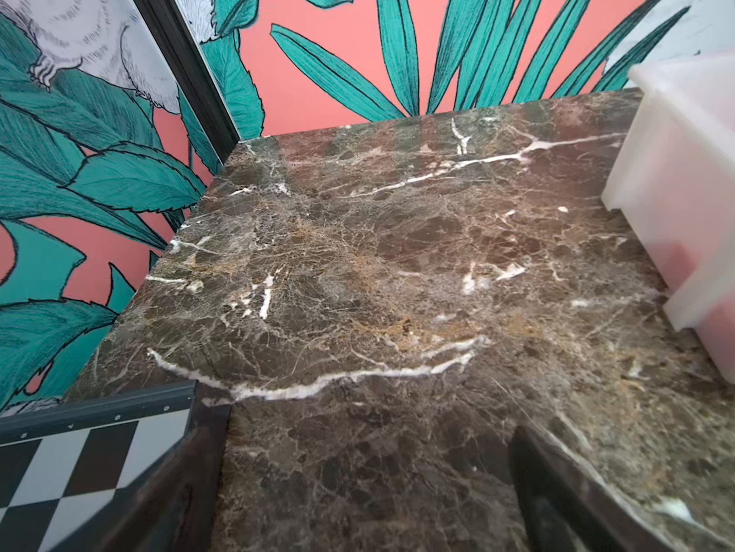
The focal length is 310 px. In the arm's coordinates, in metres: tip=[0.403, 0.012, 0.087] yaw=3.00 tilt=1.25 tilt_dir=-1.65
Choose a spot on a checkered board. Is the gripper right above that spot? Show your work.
Checkered board: at (48, 478)
Spot straight below the gripper: (384, 496)
Gap right in the picture: about -0.155 m
Gap up in the picture: about 0.008 m
Picture right, in the arm's axes = (cos(yaw), sin(yaw)) = (cos(3.00), sin(3.00)) = (-0.990, 0.141)
Picture up, in the arm's axes = (-sin(yaw), cos(yaw)) = (-0.141, -0.990)
Move = gap right * picture right + gap up * picture up = -0.155 * (-0.990, 0.141) + 0.008 * (-0.141, -0.990) = (0.152, -0.030) m
Goal = tip + move = (0.403, 0.012) + (0.152, -0.030) = (0.555, -0.018) m
Distance to move = sqrt(0.152^2 + (-0.030)^2) = 0.155 m
Lined up (within 0.02 m)? 0.155 >= 0.02, so no
